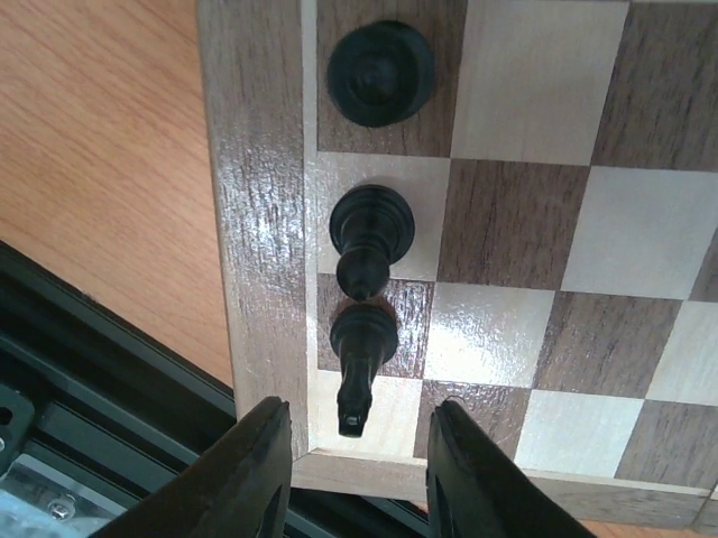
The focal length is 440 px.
> Give me the depth of the point at (x=130, y=223). I need it in centimeters. Round it. Say it as you would aloud.
fourteen centimetres
> Give me the depth of the point at (x=614, y=116). I need it in centimeters. Round it. Say it as you would aloud.
nine centimetres
> Give me the depth of the point at (x=392, y=346). I need it in centimeters. Round it. Say it as you would aloud.
eleven centimetres
> Give me the depth of the point at (x=28, y=376). I need it in centimeters. Round it. Say it as you would aloud.
seventeen centimetres
> Give me the depth of the point at (x=677, y=231). I need it in centimeters. Round it. Say it as you would aloud.
ten centimetres
